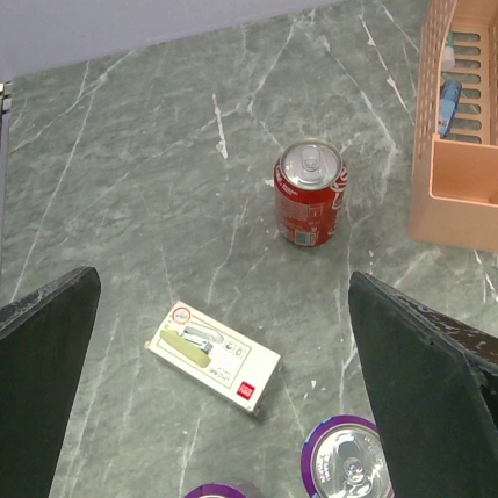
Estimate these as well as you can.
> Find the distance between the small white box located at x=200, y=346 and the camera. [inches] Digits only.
16.1
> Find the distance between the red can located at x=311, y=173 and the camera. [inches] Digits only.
15.3
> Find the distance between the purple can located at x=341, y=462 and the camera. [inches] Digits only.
11.4
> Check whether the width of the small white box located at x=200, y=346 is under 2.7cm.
no
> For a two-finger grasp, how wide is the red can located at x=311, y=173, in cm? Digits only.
5.8
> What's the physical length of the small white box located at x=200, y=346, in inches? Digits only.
4.3
